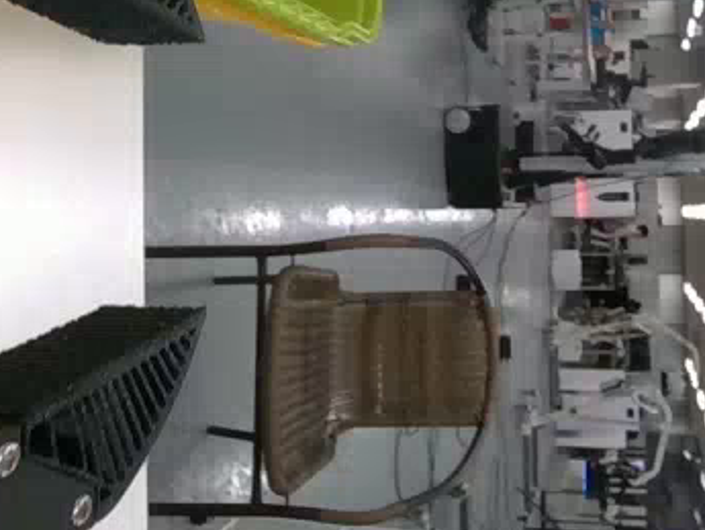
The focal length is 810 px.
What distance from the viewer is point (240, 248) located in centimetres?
160.3

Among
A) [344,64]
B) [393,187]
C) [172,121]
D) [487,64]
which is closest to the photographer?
[172,121]

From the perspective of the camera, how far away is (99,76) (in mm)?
592

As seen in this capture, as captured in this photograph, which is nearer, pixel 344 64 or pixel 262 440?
pixel 262 440

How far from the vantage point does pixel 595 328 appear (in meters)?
8.049

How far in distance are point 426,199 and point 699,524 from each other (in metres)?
6.406

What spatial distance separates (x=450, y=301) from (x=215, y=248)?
59.0cm

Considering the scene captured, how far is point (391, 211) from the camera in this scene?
11.839ft

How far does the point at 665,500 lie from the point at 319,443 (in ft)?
26.348

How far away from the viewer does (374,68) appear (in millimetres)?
3387

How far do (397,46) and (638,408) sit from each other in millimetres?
5133

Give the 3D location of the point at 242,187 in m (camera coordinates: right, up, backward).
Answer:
(-0.303, 0.221, -2.299)

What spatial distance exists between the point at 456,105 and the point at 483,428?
322.7 cm

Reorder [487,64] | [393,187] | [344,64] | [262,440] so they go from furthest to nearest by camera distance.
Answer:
[487,64], [393,187], [344,64], [262,440]

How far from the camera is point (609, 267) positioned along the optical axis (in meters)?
8.017

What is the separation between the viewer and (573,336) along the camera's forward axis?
26.569 feet

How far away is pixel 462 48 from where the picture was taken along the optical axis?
16.167 ft

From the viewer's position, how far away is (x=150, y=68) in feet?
6.157

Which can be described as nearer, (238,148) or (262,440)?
(262,440)

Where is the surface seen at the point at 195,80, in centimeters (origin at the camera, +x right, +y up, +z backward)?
(-39.3, 46.6, -205.7)

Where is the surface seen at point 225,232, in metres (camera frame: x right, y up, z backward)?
(-0.332, 0.092, -2.217)

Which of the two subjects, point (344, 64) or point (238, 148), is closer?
point (238, 148)

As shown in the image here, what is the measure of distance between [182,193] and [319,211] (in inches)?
34.20
